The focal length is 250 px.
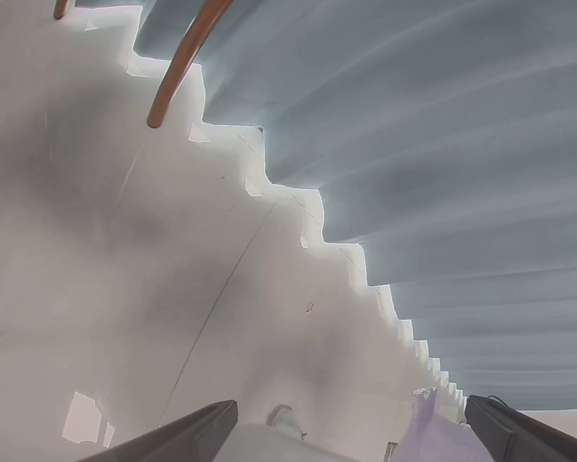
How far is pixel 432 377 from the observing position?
3.135 ft

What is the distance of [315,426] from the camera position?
0.499 m

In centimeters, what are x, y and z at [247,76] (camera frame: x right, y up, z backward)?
(-7.9, 26.3, -40.3)

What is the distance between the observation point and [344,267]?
2.462 ft

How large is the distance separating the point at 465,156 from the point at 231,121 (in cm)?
45.5

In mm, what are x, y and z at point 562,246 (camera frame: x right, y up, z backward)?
(624, -1, -349)

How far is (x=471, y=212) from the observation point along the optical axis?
40.6cm

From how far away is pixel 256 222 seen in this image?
594 mm

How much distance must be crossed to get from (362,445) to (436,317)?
52.0cm

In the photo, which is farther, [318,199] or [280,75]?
[318,199]

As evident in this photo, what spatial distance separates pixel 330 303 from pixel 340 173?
0.367 metres

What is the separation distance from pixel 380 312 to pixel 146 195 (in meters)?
0.792

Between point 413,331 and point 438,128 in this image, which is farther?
point 413,331

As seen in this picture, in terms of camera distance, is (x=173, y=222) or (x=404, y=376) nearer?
(x=173, y=222)

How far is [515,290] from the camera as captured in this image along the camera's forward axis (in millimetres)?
489

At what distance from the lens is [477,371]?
0.817 m

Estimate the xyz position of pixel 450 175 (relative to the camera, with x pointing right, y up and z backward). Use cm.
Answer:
(30.2, 11.9, -40.8)

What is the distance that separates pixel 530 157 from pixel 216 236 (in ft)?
2.040

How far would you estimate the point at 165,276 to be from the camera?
434 mm

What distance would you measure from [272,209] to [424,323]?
2.285 ft

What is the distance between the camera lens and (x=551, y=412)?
29.64 inches
